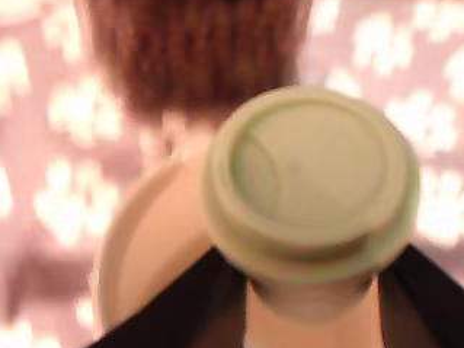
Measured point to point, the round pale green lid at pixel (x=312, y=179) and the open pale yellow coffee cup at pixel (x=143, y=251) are four inches apart.
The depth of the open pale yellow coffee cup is seven inches.
